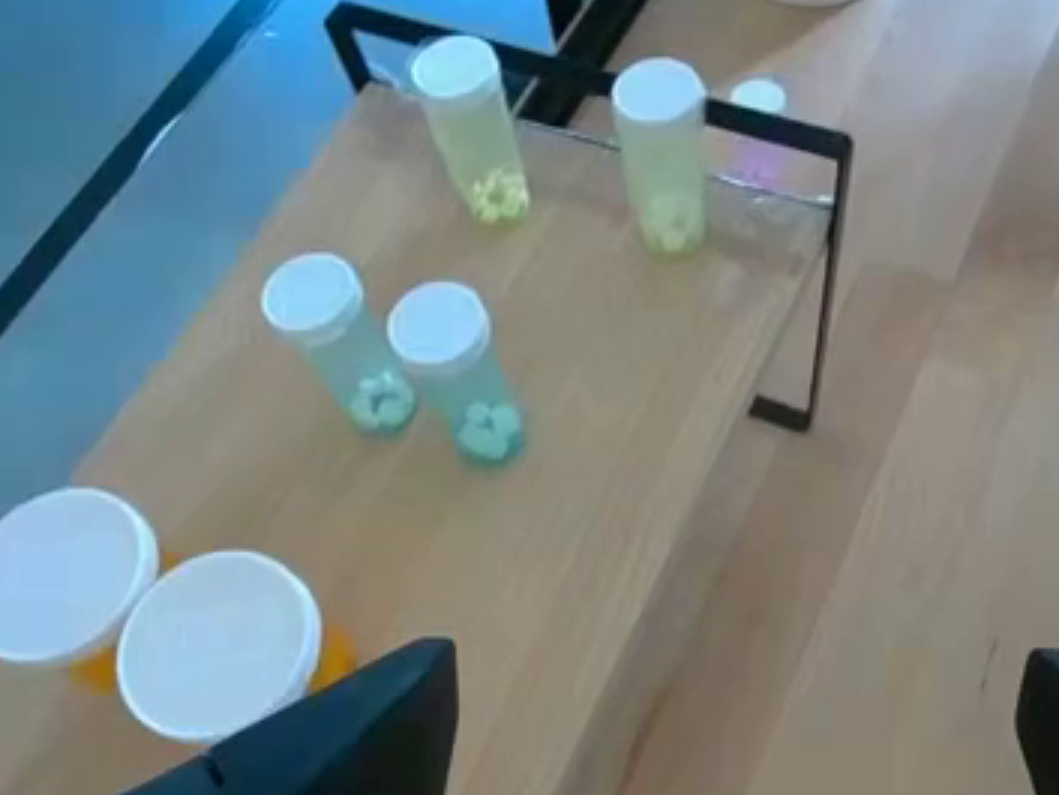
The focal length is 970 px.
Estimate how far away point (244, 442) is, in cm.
32.0
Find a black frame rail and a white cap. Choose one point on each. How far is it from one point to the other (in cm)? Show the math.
Black frame rail: at (562, 76), depth ~ 34.0 cm
White cap: at (61, 571), depth ~ 23.4 cm
Gap in the image plane ~ 20.2 cm
Depth gap = 34.0 - 23.4 = 10.6 cm
Straight-line distance = sqrt(gap in the image plane**2 + depth gap**2) = sqrt(20.2**2 + 10.6**2) = 22.8 cm
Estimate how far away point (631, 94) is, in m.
0.286
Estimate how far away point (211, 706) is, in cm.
21.6
